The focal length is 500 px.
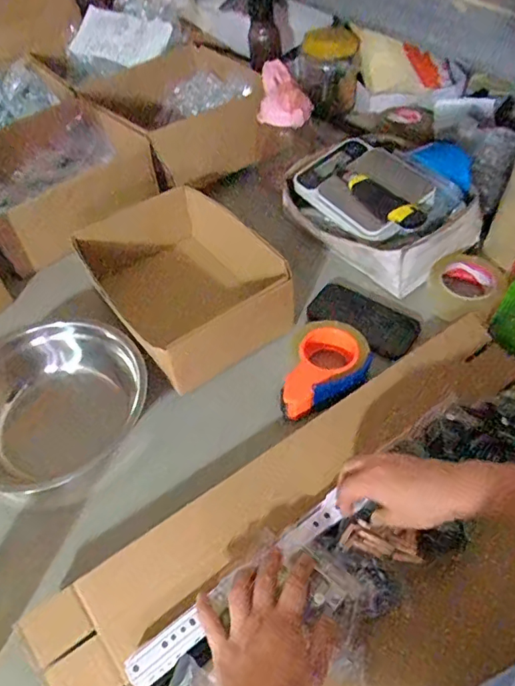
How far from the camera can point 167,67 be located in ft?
3.976

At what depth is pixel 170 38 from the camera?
3.971ft

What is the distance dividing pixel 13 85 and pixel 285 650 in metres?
1.233

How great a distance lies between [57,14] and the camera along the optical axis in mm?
1260

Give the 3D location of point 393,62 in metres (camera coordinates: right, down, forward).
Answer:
(0.314, -0.649, 1.172)

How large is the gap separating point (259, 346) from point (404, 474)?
1.063 feet

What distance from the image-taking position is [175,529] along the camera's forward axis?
0.552 metres

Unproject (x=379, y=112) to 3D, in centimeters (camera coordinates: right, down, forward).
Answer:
(28.4, -53.8, 118.1)

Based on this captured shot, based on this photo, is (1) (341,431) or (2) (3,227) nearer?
(1) (341,431)

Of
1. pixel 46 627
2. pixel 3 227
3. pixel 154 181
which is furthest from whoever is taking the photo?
pixel 154 181

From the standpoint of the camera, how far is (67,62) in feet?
4.289

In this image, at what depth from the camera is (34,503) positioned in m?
0.635

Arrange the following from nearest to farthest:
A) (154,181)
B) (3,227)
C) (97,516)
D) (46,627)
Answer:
(46,627), (97,516), (3,227), (154,181)

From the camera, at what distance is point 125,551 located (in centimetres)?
53.4

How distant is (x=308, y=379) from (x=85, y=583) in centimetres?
34.4

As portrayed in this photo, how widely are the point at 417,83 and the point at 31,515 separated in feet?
3.907

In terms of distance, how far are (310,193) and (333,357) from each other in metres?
0.309

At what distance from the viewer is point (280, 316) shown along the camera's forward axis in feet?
2.377

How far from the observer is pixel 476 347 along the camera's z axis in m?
0.693

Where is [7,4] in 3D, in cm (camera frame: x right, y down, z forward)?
(-61.2, -82.8, 124.2)

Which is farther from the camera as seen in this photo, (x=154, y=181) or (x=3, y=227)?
(x=154, y=181)

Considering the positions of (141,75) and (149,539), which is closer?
(149,539)

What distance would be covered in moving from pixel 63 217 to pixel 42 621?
27.47 inches
